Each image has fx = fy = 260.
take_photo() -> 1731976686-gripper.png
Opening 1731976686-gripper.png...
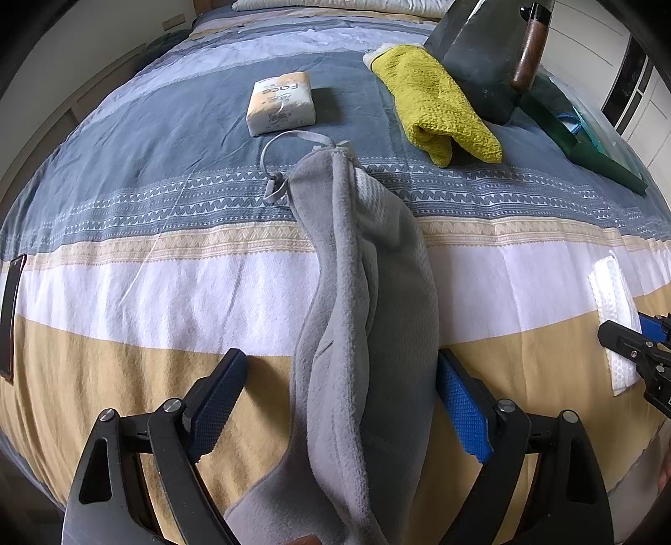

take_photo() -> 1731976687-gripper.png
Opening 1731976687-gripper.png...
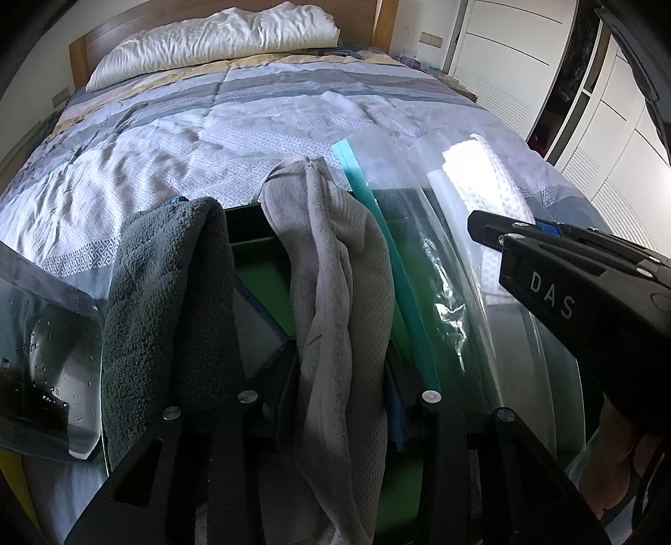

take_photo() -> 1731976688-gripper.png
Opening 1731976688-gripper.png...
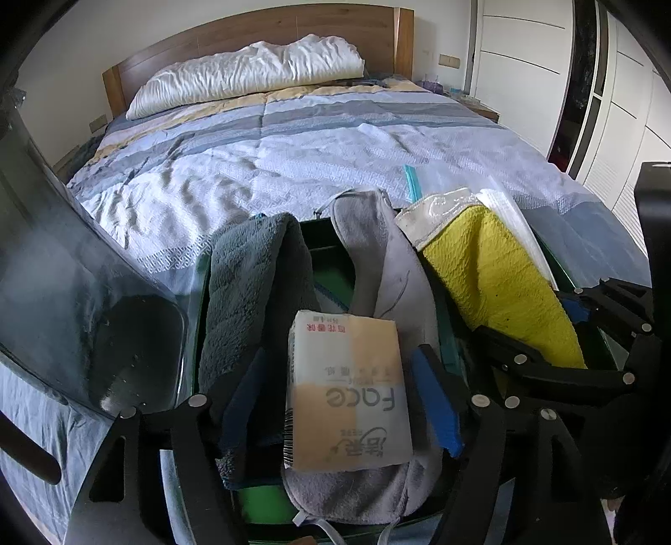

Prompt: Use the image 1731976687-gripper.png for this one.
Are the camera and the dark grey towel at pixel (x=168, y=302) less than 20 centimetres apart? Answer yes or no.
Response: yes

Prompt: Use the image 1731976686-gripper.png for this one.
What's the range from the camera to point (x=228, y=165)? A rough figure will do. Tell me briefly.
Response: From the lens, point (x=228, y=165) is about 15 centimetres away.

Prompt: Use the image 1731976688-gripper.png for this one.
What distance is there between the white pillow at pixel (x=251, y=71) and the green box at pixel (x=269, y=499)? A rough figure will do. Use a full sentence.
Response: The Euclidean distance from the white pillow at pixel (x=251, y=71) to the green box at pixel (x=269, y=499) measures 114 centimetres.

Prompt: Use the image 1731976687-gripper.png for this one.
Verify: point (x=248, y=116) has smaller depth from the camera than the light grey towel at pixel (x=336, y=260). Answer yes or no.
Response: no

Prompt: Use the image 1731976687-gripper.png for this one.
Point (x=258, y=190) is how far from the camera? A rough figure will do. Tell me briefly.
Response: From the lens, point (x=258, y=190) is about 20 centimetres away.

